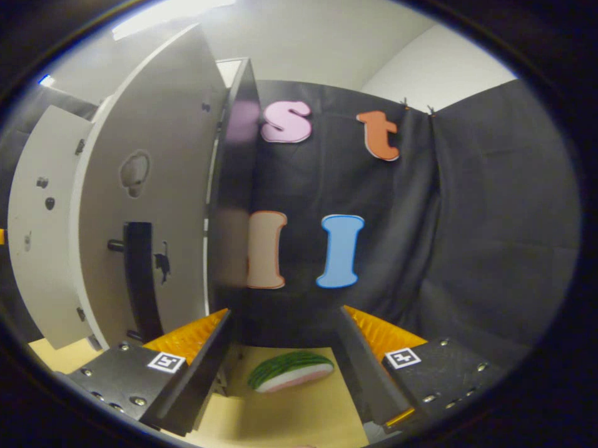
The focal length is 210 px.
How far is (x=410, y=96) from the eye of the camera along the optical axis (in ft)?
2.97

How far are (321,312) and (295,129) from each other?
81.4cm

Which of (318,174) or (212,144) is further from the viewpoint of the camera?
(318,174)

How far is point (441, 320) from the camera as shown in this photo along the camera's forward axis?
0.58m

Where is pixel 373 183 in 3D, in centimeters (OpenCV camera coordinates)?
(28.6, -17.7, 72.0)

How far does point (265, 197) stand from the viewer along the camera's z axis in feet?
2.24

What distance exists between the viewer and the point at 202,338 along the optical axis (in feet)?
0.29

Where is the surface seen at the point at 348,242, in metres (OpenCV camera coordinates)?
(0.185, 0.078, 0.721)

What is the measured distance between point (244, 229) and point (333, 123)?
0.57 m

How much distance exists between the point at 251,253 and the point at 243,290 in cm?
15.2

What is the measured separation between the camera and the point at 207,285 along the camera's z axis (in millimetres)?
318

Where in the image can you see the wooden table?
(306, 412)

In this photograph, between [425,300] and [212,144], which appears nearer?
[212,144]

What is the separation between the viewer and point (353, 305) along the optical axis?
740 mm

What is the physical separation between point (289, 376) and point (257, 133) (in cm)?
94.9

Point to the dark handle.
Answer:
[138, 273]

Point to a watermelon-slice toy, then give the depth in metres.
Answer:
[289, 370], 0.484 metres

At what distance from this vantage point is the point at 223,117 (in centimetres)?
32.3

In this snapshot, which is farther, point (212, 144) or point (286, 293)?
point (286, 293)

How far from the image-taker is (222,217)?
14.55 inches
